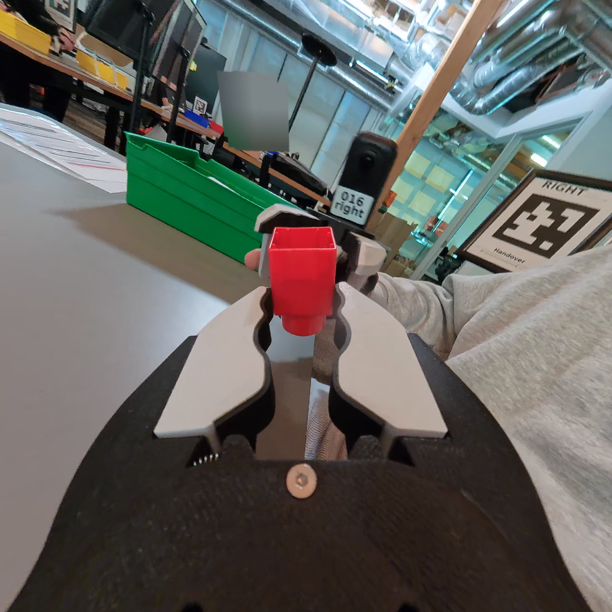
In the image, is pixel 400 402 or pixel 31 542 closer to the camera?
pixel 400 402

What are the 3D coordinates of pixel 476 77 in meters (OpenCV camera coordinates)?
(2.024, -2.709, 3.050)

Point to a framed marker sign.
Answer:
(543, 222)

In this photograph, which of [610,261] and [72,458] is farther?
[610,261]

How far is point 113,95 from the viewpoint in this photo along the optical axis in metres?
2.13

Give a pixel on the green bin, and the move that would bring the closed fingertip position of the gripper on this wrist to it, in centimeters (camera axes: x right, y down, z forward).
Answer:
(185, 198), offset (-18.6, -15.8, 25.5)

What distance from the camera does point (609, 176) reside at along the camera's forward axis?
2255 millimetres

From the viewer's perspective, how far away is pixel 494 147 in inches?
160.32

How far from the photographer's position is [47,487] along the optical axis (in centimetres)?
12.3

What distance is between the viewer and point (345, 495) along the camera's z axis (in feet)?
0.16

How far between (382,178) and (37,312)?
1.011ft

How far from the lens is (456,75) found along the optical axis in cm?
224.0

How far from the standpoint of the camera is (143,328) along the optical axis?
229mm

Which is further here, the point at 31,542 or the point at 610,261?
the point at 610,261

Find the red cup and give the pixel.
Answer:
(301, 281)

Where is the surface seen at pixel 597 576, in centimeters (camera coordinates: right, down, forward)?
(16.1, 15.0, 14.2)

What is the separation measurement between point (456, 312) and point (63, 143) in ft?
2.59

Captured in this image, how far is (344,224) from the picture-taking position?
0.772ft

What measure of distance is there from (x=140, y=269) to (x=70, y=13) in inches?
138.89

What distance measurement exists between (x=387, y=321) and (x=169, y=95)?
4355 mm
